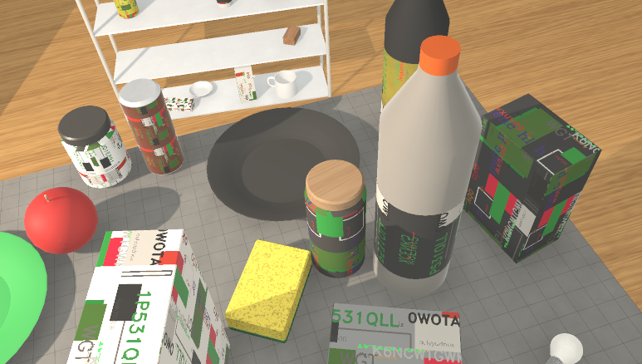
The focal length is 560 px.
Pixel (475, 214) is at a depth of 27.3 inches.
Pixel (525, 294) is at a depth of 24.9 inches.
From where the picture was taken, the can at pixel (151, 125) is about 27.7 inches away.
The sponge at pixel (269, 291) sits 24.1 inches from the camera.
